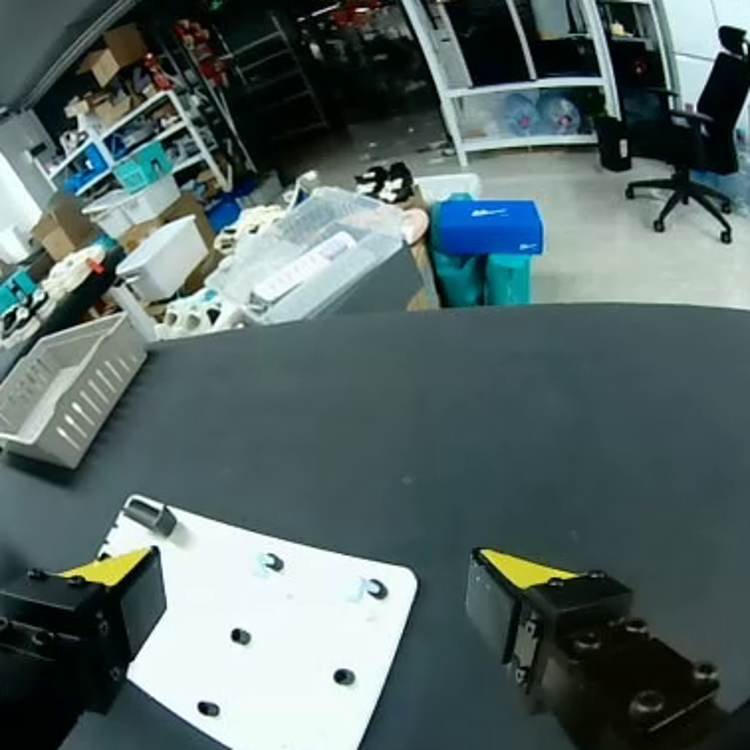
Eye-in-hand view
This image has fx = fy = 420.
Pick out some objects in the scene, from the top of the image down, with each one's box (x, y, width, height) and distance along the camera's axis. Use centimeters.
cardboard box: [91, 93, 48, 34]; 284.5 cm
black trash can: [595, 115, 36, 58]; 174.8 cm
white plastic bin: [413, 173, 69, 33]; 141.6 cm
cardboard box: [32, 194, 65, 66]; 279.2 cm
blue box: [433, 200, 111, 56]; 113.0 cm
white plastic bin: [117, 216, 89, 86]; 170.3 cm

